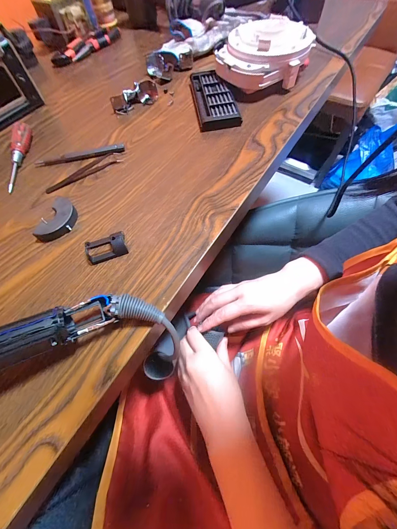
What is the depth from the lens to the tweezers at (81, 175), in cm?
34.1
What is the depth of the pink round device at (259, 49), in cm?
40.5
